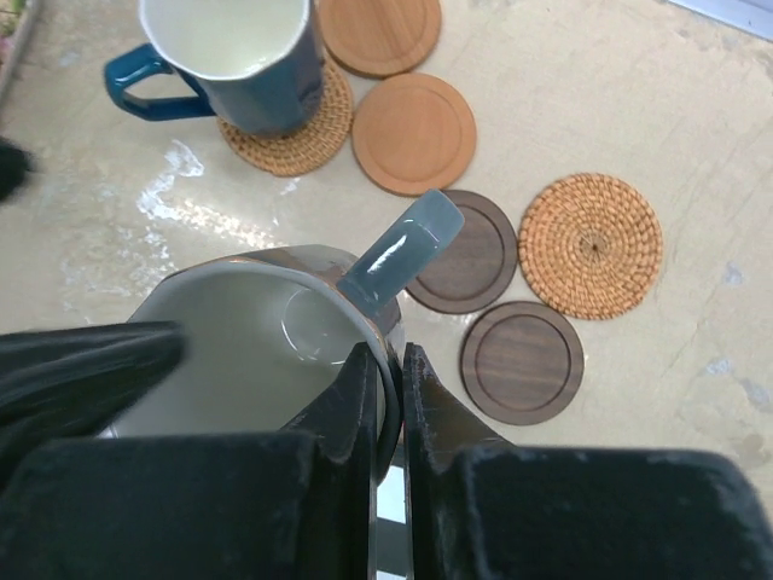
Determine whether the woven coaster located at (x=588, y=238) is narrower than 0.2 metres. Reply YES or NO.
YES.
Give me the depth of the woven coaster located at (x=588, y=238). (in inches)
13.7 inches.
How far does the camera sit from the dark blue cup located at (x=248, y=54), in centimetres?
23.8 centimetres.
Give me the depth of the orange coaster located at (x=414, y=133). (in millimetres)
344 millimetres.
